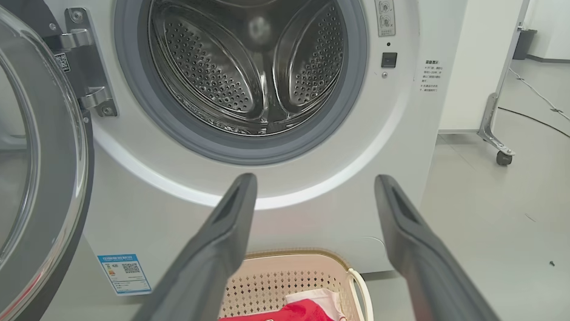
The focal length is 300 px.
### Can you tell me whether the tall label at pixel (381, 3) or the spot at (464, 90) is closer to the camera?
tall label at pixel (381, 3)

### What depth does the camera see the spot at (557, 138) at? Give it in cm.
114.1

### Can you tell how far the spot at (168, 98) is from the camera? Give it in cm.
44.0

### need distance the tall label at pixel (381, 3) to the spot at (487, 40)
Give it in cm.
79.8

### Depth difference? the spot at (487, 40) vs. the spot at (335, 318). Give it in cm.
40.2

